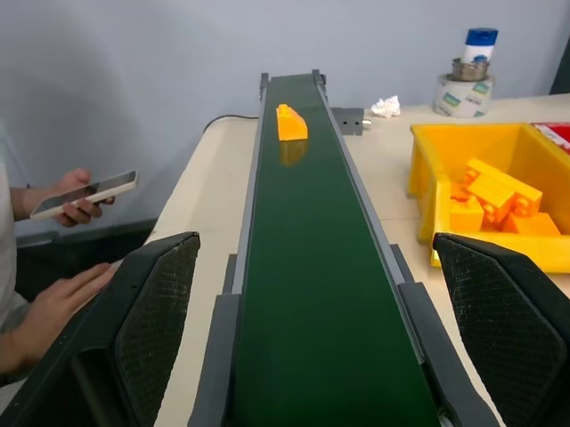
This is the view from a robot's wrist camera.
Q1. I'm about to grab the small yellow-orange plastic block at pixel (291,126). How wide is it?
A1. 2.9cm or so.

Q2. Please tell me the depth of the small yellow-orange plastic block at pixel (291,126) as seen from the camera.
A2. It's roughly 36.8cm from the lens.

